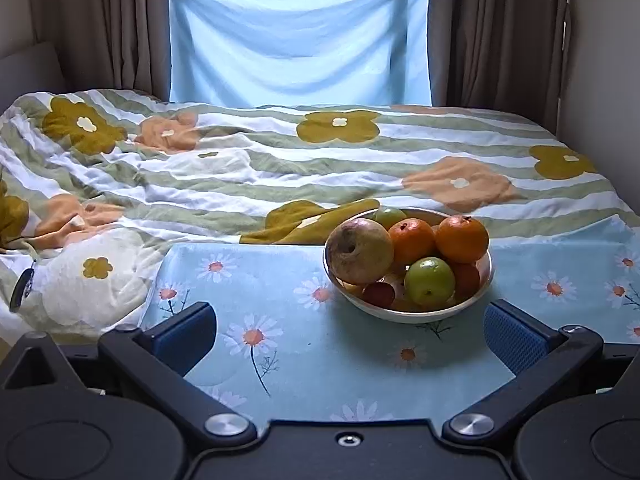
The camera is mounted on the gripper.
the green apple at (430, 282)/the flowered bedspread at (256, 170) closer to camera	the green apple
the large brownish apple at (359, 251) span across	7 centimeters
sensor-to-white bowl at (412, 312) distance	40 centimeters
